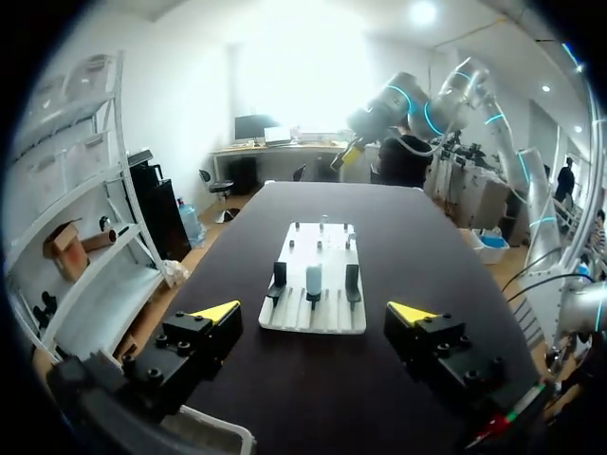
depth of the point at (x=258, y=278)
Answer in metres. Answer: Estimated at 0.355 metres.
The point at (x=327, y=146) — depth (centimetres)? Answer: Its depth is about 200.4 centimetres.
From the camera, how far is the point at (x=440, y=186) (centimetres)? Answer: Somewhere near 212.4 centimetres.
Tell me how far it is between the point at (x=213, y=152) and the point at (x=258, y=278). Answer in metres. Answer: Around 2.414 metres.
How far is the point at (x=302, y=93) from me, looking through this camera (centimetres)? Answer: Roughly 234.3 centimetres from the viewpoint.
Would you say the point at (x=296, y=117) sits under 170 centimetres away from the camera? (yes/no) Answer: no
